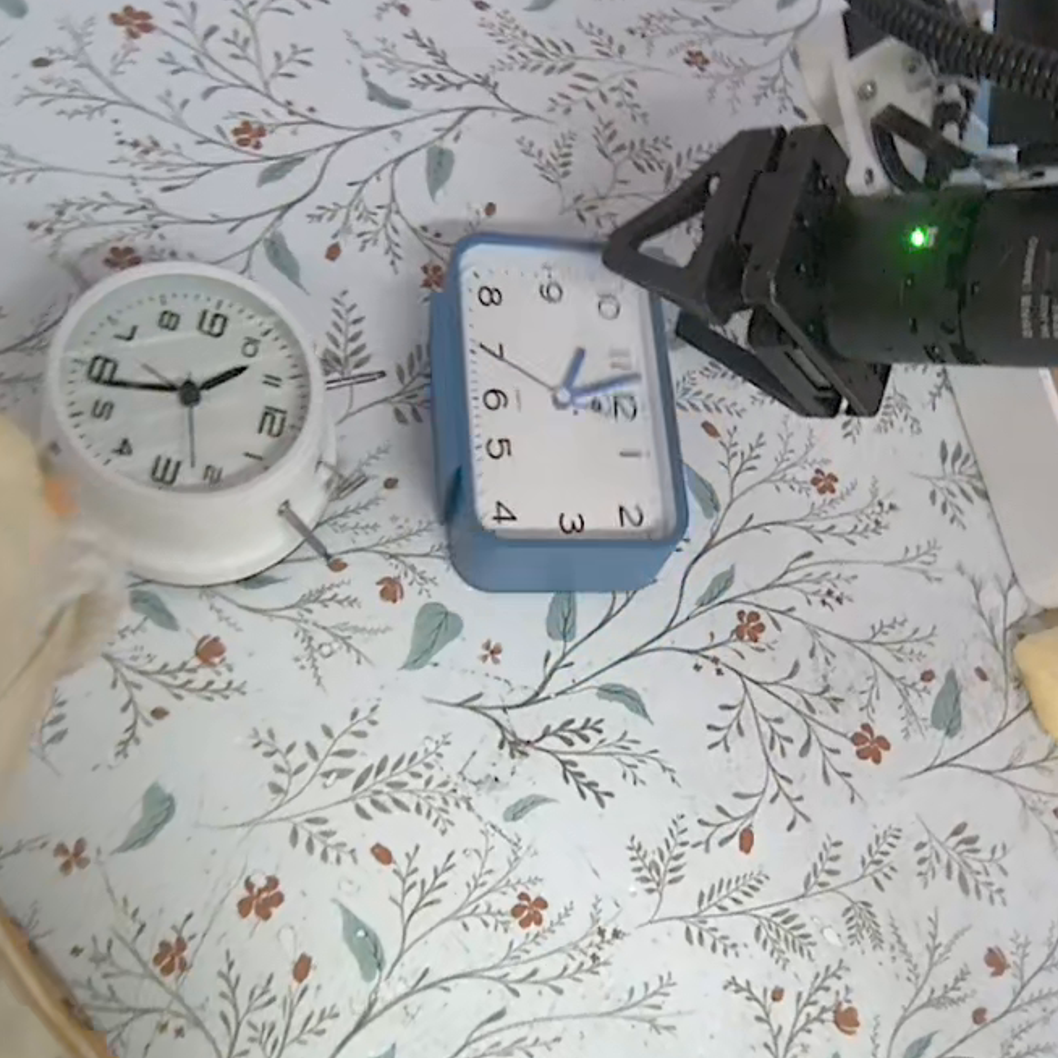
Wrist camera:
Is the blue alarm clock at pixel (563, 398) narrow enough to fit between gripper fingers that open to 9 inches? Reply YES or NO.
YES
If the white round clock at pixel (186, 390) stays put, which way does the blue alarm clock at pixel (563, 398) go to reach it, right or left?
left
